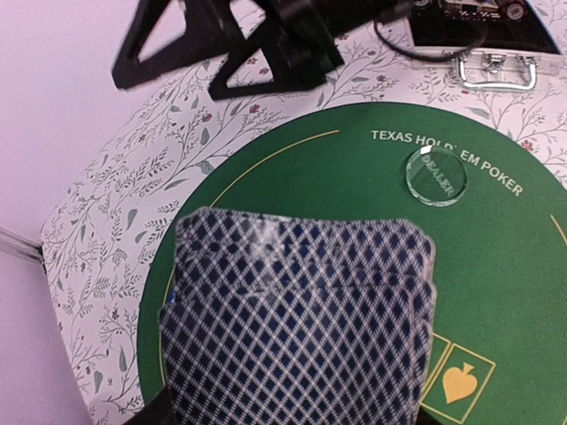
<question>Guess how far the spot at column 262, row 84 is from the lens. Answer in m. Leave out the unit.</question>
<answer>0.203</answer>
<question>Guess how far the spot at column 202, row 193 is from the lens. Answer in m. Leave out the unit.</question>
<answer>0.345</answer>
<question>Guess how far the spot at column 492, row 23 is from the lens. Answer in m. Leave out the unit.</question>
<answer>0.288</answer>
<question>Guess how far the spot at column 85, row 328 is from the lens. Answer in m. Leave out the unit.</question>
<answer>0.332</answer>
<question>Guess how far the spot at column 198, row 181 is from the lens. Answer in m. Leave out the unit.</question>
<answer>0.357</answer>
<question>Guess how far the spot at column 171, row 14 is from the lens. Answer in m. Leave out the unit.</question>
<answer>0.416</answer>
